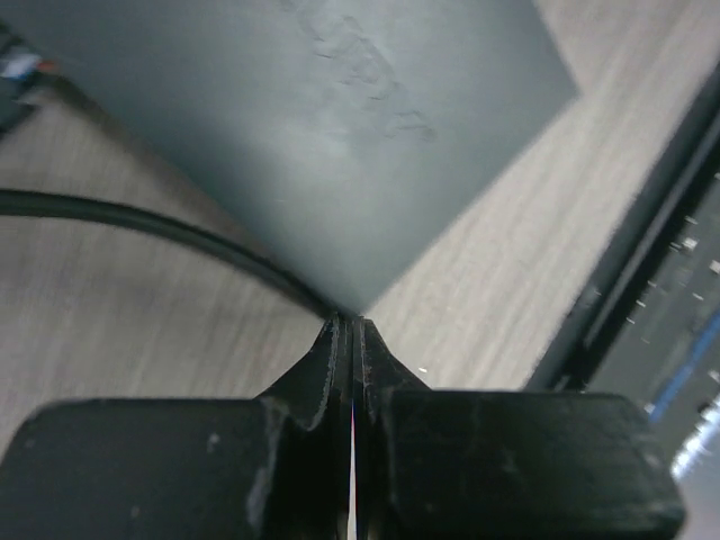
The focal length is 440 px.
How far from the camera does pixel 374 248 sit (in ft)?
0.427

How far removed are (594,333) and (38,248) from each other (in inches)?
9.19

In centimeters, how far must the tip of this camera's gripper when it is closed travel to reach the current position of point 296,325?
2.2

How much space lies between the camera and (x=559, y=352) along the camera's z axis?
0.710 ft

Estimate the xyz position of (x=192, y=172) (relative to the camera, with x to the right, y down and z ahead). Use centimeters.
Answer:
(-4.0, -2.4, 10.6)

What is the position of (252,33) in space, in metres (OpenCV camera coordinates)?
(-0.025, -0.054, 0.099)

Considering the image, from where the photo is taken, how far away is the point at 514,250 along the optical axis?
18.0cm

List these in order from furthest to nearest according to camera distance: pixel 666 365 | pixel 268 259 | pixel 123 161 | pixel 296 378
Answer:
pixel 666 365 > pixel 268 259 > pixel 123 161 > pixel 296 378

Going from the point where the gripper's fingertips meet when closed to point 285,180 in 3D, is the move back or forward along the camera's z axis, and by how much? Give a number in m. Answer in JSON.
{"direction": "back", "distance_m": 0.036}

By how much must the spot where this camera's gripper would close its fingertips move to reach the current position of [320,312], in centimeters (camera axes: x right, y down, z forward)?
(-1.1, -0.4, 1.1)

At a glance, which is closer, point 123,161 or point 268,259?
point 123,161

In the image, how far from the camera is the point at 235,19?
0.098 m

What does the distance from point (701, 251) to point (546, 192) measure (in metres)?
0.107

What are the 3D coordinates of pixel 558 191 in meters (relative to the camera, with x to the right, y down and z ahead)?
(0.080, -0.033, 0.177)

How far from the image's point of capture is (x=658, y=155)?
0.189 metres

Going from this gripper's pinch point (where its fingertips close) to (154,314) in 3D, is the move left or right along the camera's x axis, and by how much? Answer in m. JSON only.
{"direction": "left", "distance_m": 0.063}

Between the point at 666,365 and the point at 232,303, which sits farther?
the point at 666,365

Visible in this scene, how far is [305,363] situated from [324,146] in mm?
54

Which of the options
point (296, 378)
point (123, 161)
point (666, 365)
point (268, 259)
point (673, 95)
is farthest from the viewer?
point (666, 365)

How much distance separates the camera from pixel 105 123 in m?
0.119

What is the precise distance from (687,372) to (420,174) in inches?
8.88

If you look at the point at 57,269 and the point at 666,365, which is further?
the point at 666,365

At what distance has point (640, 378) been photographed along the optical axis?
0.238 m

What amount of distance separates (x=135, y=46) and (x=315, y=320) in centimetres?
9.9

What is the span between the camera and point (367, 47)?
0.355ft

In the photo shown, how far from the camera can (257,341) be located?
0.156 m

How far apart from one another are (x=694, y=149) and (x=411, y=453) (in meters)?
0.235
